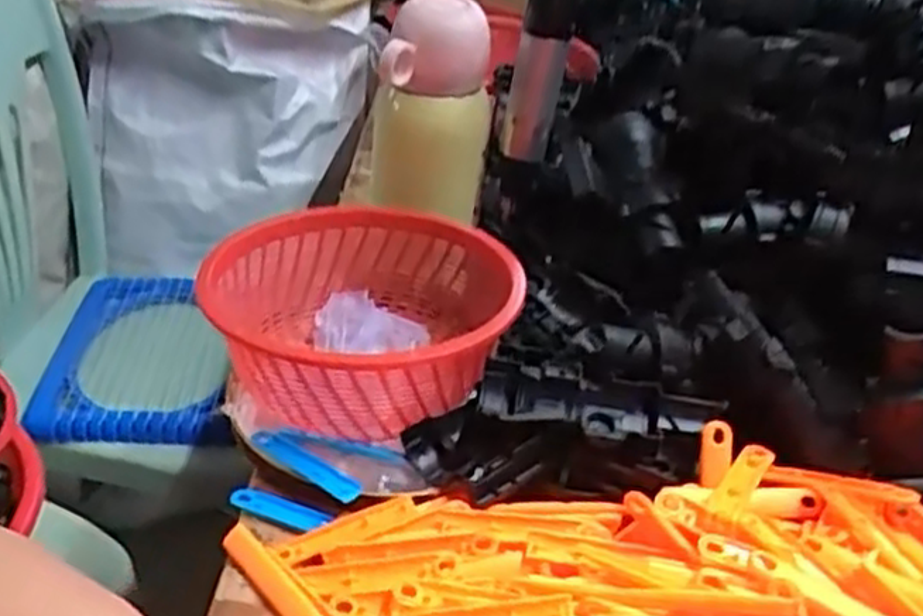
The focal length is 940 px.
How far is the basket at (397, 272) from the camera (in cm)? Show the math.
Edges: (193, 293), (526, 293)
True span: about 19.8 cm
Span in pixels = 526 - 193 = 333 px
Distance from the camera = focal length * true span / span in pixels = 940 * 19.8 / 333 = 55.9 cm
